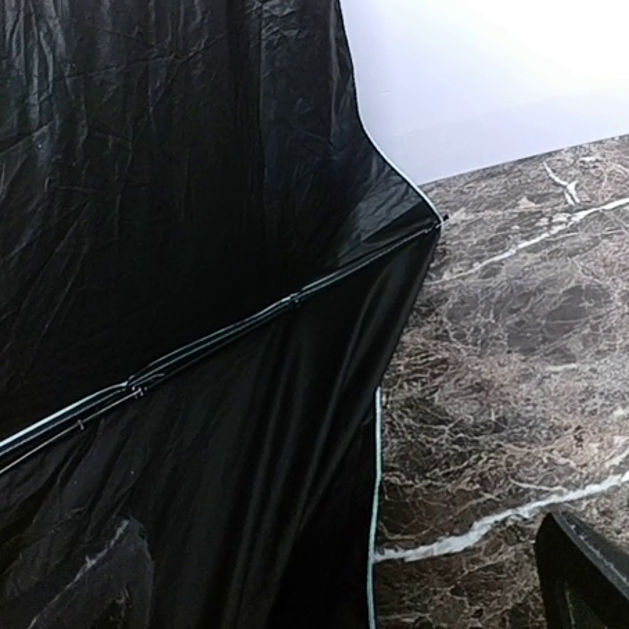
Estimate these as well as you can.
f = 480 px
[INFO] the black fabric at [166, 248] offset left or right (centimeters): left 10.9
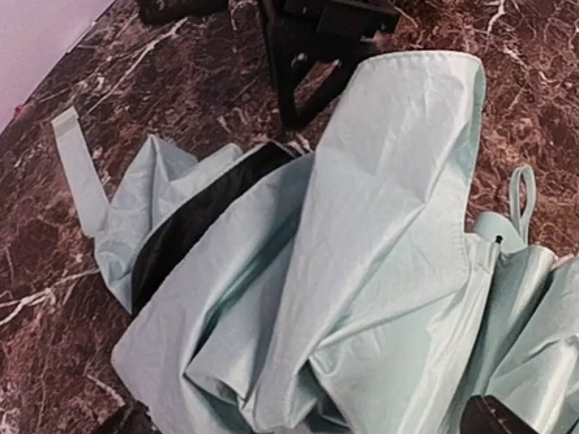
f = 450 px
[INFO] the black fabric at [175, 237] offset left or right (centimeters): left 7.1
